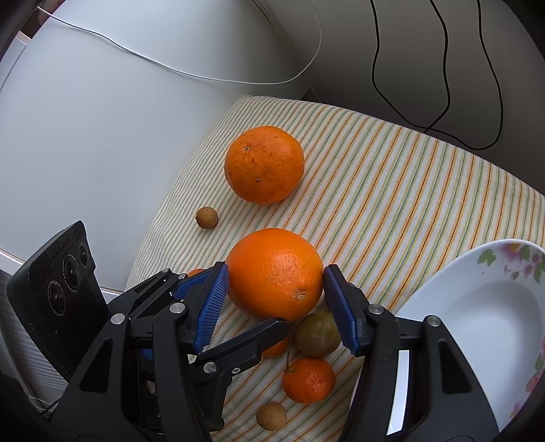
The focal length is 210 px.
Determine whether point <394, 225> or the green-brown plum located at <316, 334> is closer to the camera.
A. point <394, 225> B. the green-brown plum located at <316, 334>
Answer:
B. the green-brown plum located at <316, 334>
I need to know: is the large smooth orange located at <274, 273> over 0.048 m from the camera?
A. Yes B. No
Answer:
A. Yes
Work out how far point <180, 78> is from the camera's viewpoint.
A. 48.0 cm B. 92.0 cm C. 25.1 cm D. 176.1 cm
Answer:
C. 25.1 cm
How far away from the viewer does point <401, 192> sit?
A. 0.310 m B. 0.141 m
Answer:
B. 0.141 m
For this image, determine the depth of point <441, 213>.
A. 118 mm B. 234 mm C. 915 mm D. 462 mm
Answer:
A. 118 mm
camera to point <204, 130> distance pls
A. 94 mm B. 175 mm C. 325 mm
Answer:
C. 325 mm
